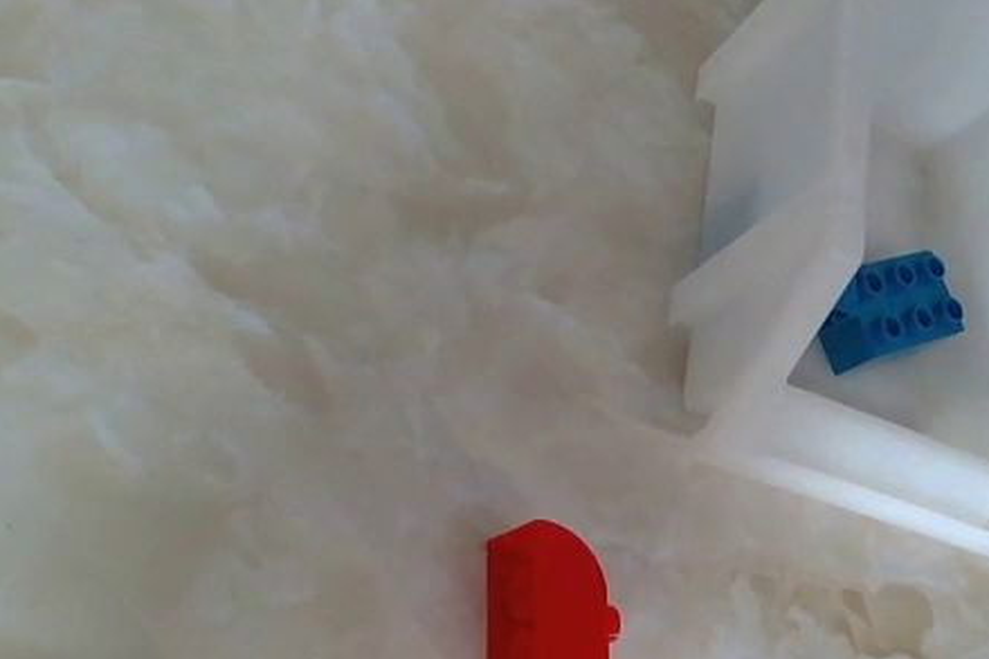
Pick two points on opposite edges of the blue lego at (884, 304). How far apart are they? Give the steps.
Actual size ≈ 3.1 cm
Endpoints: (870, 265), (901, 352)
Apparent size = √((901 − 870)² + (352 − 265)²) = 92 px
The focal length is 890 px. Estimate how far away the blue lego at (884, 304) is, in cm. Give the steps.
Distance from the camera = focal length × actual size / apparent size = 890 × 3.1 / 92 = 30.0 cm
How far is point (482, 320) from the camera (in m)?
0.257
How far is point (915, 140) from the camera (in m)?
0.348
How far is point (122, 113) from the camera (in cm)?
22.8
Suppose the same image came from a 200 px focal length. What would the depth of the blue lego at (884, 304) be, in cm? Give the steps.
Distance from the camera = focal length × actual size / apparent size = 200 × 3.1 / 92 = 6.7 cm
